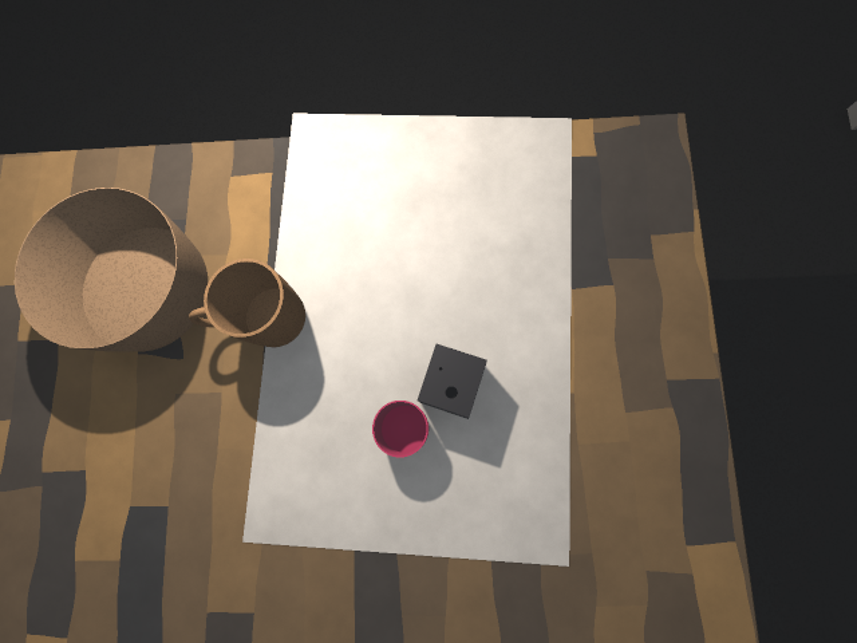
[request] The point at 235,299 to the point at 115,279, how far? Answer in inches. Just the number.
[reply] 8
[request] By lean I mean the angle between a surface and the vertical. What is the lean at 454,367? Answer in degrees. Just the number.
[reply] 90
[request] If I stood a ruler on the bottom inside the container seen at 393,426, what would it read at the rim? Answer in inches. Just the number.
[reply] 2
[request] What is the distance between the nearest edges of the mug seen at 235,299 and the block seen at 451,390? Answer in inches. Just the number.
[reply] 7
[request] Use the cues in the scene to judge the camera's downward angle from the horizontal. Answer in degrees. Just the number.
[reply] 78
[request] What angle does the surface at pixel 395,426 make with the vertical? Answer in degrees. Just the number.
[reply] 90
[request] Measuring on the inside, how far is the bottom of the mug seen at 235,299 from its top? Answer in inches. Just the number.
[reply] 4
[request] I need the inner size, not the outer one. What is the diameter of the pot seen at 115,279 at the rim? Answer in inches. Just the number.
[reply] 8
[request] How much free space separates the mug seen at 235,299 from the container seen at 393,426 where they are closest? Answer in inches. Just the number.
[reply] 6
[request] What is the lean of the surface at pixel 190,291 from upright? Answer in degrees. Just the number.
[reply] 7
